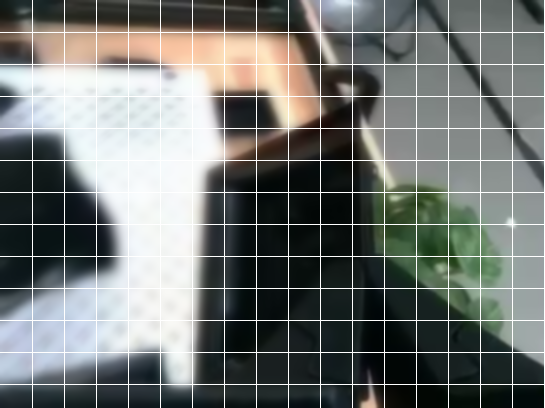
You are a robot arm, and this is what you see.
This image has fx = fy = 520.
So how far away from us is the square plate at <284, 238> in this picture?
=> 0.14 metres
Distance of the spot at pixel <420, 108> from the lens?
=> 2.04 metres
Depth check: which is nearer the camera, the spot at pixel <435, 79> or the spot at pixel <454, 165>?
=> the spot at pixel <454, 165>
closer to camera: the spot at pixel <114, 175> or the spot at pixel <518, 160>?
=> the spot at pixel <114, 175>
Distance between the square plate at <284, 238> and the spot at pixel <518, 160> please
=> 2.06 metres
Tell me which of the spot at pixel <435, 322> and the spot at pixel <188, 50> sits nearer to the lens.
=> the spot at pixel <435, 322>
